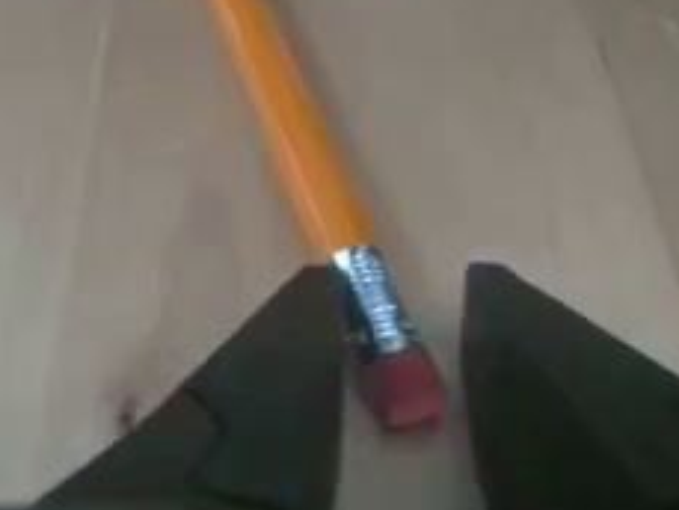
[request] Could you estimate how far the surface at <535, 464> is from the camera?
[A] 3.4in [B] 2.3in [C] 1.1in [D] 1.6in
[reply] A
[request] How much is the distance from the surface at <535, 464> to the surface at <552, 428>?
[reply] 0.3in
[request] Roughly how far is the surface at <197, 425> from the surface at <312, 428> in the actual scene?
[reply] 0.4in
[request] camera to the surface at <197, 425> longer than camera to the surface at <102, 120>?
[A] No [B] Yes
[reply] A
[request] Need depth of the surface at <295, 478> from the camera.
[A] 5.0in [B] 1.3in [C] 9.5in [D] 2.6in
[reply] D
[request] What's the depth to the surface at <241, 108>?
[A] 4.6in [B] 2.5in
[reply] A
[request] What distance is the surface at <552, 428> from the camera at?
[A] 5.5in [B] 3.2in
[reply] B
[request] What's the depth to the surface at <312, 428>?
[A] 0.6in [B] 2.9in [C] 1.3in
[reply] B
